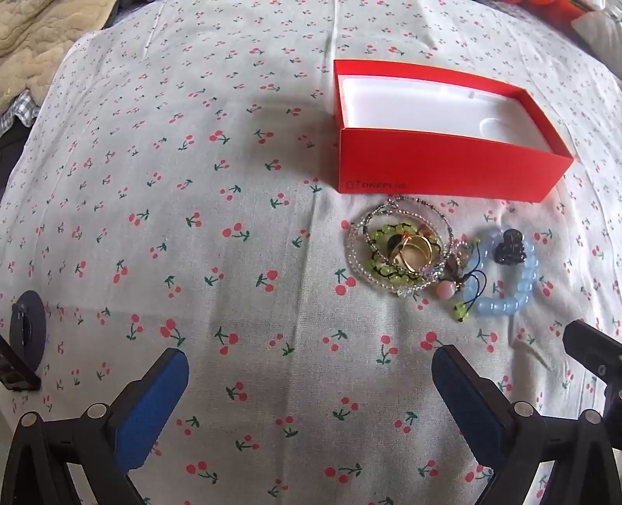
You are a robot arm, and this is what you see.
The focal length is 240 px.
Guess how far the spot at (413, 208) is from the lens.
0.19 m

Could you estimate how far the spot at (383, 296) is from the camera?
0.16 m

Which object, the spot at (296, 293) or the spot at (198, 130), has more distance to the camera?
The spot at (198, 130)

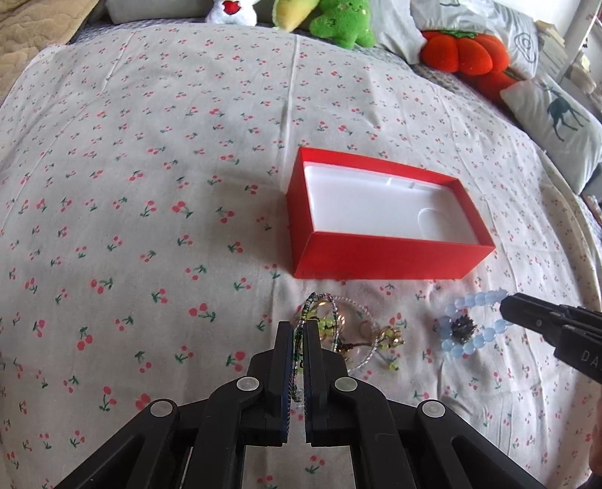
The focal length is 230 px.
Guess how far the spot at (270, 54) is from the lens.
0.36 m

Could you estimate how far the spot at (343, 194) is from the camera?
0.22 m

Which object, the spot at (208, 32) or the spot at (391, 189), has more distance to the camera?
The spot at (208, 32)

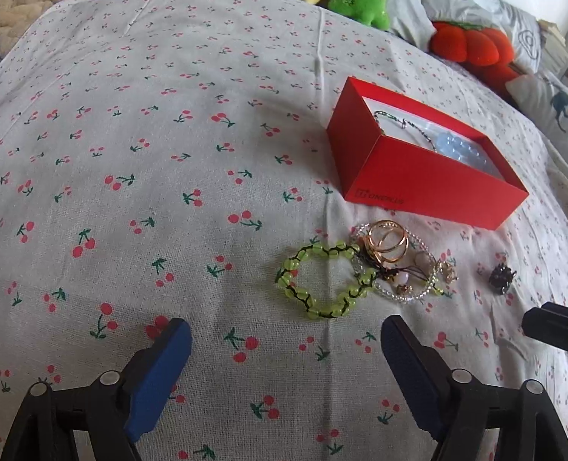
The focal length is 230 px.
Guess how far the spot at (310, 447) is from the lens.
0.09 m

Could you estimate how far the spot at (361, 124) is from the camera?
0.17 m

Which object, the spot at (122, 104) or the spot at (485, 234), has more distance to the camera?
The spot at (485, 234)

